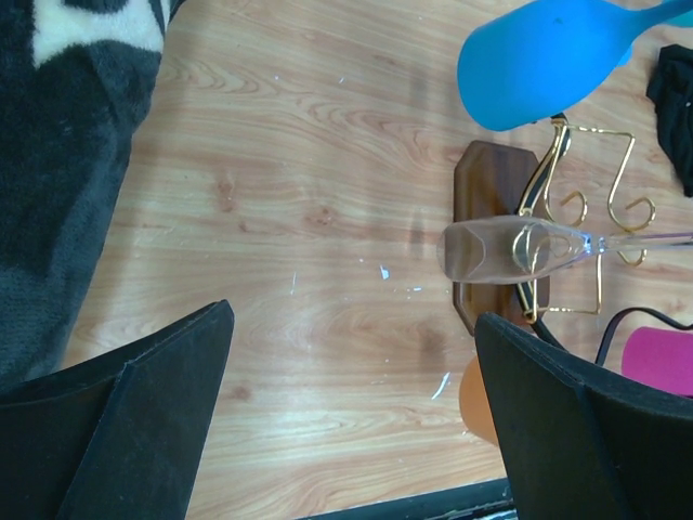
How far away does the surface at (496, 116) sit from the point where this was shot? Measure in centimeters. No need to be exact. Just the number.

33

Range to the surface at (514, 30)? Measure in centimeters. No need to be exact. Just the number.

28

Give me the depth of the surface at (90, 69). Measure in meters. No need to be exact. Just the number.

0.17

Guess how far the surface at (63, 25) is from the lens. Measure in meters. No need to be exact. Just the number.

0.16

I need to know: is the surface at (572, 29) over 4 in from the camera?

Yes.

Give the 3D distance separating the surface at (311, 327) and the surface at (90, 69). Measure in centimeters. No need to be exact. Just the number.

26

